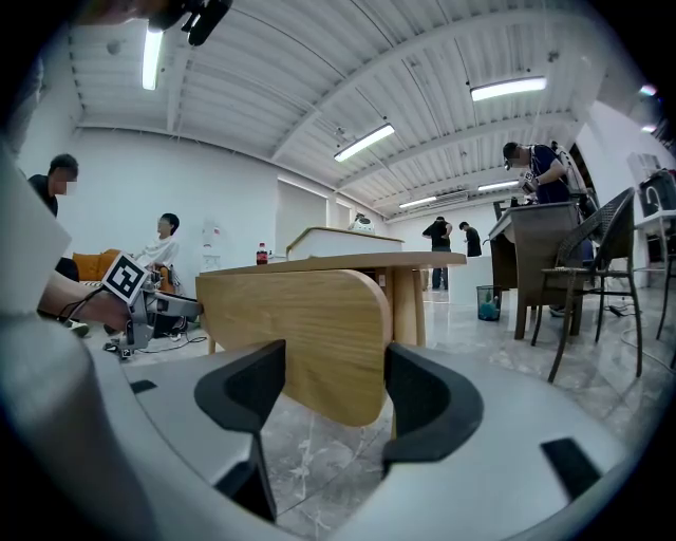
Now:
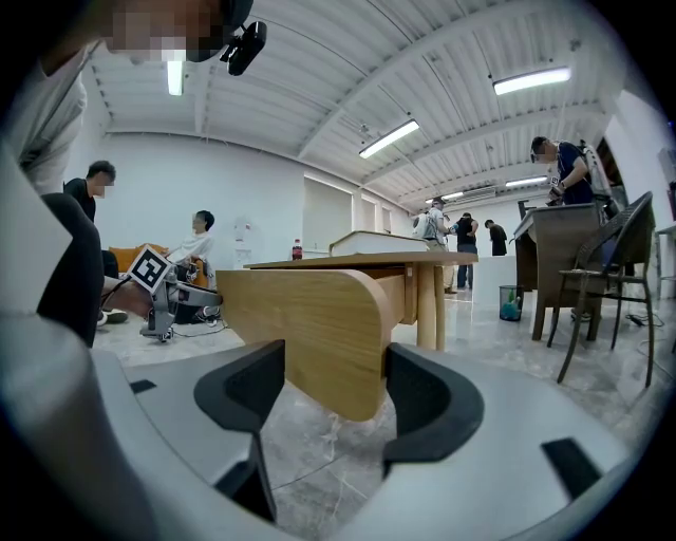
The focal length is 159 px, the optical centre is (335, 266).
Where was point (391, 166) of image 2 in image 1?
[366, 170]
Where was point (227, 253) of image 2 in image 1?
[194, 259]
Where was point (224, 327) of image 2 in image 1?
[188, 341]
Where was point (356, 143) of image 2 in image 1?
[331, 146]
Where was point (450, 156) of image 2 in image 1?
[424, 162]
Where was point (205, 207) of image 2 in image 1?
[171, 210]
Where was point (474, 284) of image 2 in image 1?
[450, 286]
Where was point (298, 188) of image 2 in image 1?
[271, 191]
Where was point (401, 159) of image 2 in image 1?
[376, 163]
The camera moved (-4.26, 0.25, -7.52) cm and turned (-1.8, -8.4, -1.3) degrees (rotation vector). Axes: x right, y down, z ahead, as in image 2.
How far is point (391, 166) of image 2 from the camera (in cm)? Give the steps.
In image 1: (366, 170)
Lens distortion: too large to triangulate
Estimated depth: about 329.5 cm
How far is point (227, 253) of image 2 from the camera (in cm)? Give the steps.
In image 1: (194, 259)
Lens distortion: too large to triangulate
Estimated depth: about 222.0 cm
